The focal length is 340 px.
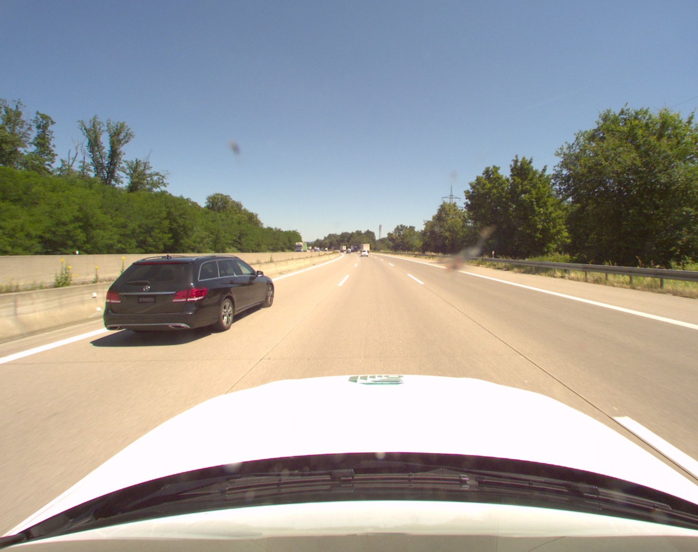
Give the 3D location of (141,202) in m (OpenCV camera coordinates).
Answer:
(-27.61, -9.85, 46.62)

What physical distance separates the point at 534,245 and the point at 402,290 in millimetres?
24428

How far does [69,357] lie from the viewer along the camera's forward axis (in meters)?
3.91

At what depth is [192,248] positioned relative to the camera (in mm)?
65380

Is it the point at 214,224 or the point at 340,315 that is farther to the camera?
the point at 214,224

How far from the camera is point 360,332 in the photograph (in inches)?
250

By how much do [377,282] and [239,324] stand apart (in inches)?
368

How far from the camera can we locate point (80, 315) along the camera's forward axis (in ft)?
13.2

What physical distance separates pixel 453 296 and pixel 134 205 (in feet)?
161

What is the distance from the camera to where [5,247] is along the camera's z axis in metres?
29.3

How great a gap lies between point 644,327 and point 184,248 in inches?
2266

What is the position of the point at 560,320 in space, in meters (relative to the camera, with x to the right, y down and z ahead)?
(4.42, 0.91, 6.86)

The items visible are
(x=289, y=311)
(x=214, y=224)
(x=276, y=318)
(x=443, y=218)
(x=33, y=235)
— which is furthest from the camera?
(x=214, y=224)

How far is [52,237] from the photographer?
111 feet

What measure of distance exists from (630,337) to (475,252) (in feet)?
127

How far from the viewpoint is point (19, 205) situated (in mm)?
33458

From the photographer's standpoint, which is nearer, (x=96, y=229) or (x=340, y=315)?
(x=340, y=315)

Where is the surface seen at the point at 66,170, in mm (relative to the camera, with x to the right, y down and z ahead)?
(-55772, -20895, 69570)

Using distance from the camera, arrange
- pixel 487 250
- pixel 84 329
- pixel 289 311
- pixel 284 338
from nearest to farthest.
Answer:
pixel 84 329
pixel 284 338
pixel 289 311
pixel 487 250

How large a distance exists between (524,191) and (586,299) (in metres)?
25.2

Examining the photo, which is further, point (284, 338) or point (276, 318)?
point (276, 318)

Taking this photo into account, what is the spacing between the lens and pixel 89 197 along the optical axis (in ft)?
122

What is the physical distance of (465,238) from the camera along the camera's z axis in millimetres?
45765
